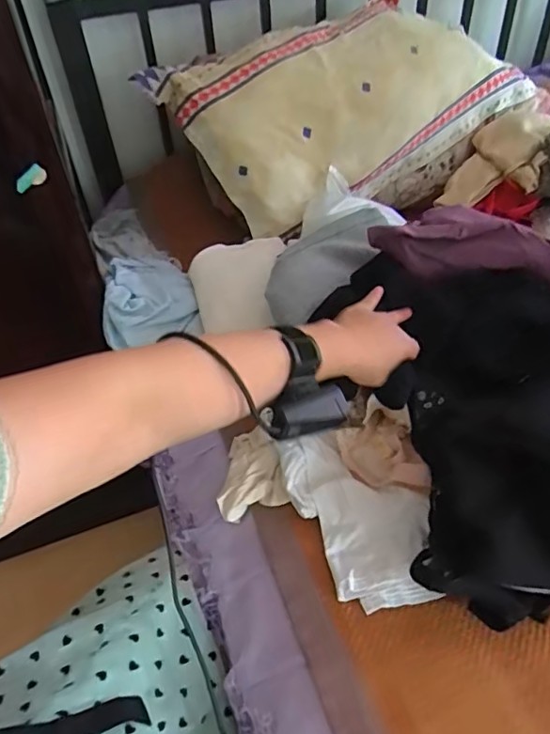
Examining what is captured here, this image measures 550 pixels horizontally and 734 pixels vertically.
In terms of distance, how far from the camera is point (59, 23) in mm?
1145

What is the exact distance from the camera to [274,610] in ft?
2.00

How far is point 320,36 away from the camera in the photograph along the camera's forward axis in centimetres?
105.3

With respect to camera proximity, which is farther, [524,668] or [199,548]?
[199,548]

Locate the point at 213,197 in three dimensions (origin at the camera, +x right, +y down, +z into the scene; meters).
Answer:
(-0.132, -0.366, 1.150)

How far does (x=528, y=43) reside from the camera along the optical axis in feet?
4.97

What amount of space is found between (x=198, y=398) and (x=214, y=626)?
388 millimetres

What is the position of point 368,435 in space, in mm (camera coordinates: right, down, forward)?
(120, 88, 694)

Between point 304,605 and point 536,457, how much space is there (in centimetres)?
29.1

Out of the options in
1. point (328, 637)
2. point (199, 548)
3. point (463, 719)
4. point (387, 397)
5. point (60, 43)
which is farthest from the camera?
point (60, 43)

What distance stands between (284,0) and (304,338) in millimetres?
1101

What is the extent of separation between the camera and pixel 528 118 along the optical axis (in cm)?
108.9

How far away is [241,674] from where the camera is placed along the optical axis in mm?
590

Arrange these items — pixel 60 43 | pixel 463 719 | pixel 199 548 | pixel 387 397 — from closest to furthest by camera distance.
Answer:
pixel 463 719, pixel 387 397, pixel 199 548, pixel 60 43

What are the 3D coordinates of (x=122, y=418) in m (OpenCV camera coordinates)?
(-0.097, 0.033, 0.341)

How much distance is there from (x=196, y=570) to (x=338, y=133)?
0.78 m

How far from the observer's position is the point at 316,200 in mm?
992

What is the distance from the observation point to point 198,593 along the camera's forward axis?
0.66 m

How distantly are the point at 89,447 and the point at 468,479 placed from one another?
397 millimetres

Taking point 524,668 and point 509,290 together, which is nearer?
point 524,668

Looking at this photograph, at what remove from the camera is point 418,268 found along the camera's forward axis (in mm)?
651

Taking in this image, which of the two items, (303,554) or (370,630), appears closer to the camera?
(370,630)

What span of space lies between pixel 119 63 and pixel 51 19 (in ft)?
0.53
